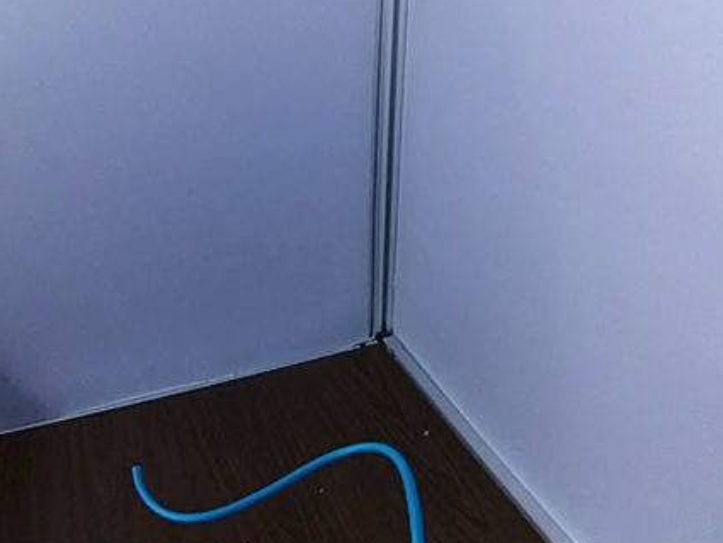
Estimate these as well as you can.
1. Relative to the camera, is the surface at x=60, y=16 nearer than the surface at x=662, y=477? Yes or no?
no
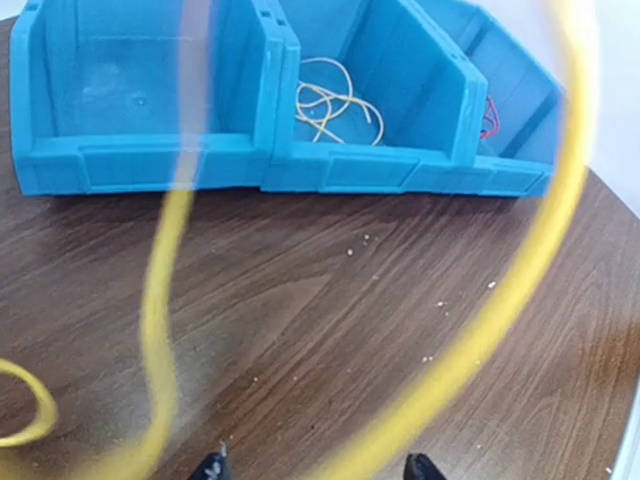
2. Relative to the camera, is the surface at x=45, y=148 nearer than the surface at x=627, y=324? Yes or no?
yes
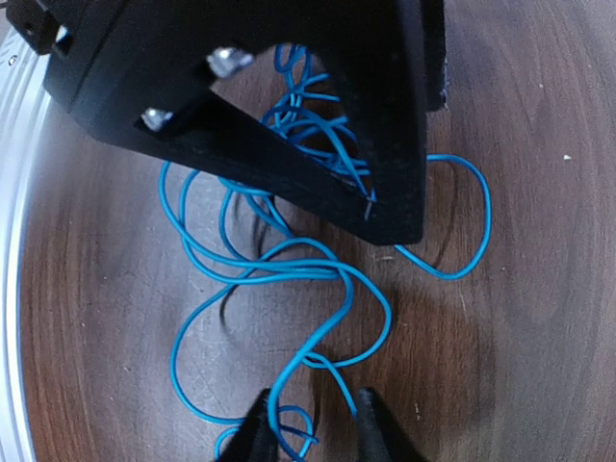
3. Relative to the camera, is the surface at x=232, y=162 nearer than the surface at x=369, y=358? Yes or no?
yes
